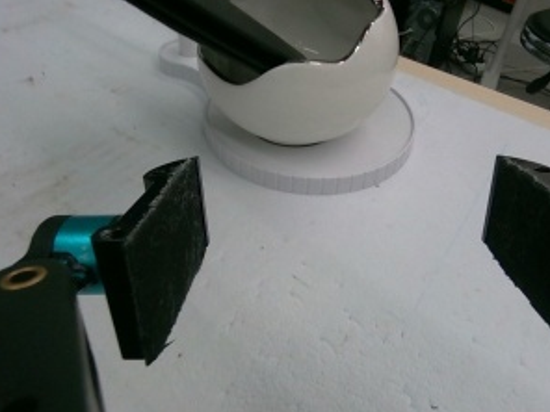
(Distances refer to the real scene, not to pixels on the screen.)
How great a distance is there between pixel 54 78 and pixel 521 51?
6.180 ft

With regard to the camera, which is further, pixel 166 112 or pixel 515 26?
pixel 515 26

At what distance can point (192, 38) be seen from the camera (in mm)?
201

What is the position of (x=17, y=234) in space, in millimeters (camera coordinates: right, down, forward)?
(-147, 17, 246)

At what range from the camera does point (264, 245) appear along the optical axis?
9.42 inches

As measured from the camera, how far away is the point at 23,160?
292 mm

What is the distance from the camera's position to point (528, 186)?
0.297 ft

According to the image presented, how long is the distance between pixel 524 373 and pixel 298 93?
0.606 feet

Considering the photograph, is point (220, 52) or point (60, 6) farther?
point (60, 6)

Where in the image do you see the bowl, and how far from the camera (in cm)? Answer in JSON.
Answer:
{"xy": [305, 69], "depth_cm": 21.6}

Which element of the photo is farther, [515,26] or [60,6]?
[515,26]

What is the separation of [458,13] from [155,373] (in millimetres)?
1857

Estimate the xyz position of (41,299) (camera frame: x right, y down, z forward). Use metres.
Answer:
(-0.036, 0.014, 0.065)

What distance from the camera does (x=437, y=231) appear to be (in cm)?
24.7

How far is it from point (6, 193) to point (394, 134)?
266mm

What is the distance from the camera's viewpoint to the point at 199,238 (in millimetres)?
111

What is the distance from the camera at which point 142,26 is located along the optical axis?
0.455 metres

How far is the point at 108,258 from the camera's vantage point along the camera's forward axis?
0.074 m
